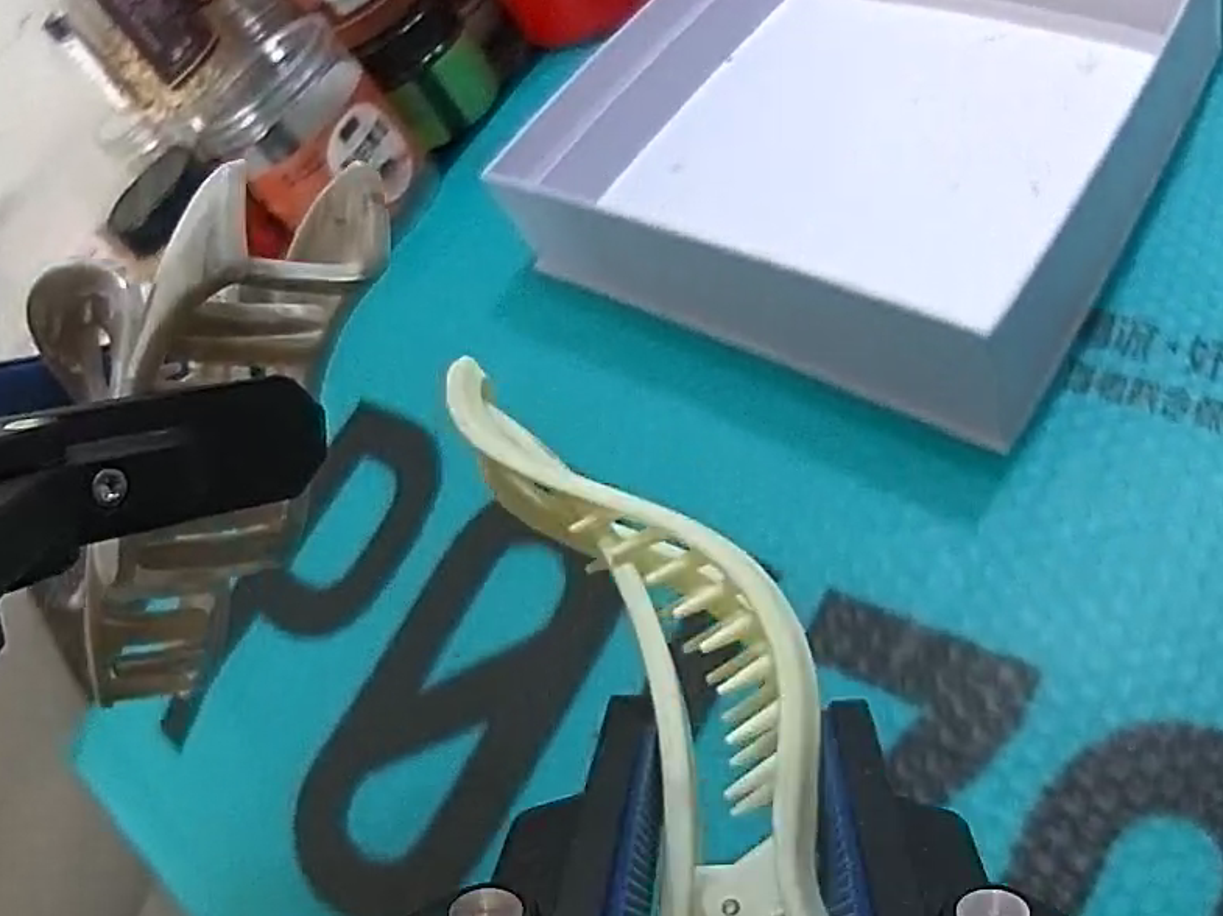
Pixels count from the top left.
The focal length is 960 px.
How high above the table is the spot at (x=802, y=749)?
Its height is 6.1 inches.
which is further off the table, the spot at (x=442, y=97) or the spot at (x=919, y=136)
The spot at (x=442, y=97) is higher.
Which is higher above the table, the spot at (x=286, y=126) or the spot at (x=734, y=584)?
The spot at (x=734, y=584) is higher.
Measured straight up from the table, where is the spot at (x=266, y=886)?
It's 0.0 inches up.
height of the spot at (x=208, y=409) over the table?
Its height is 7.6 inches.
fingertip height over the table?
I'd estimate 5.5 inches.
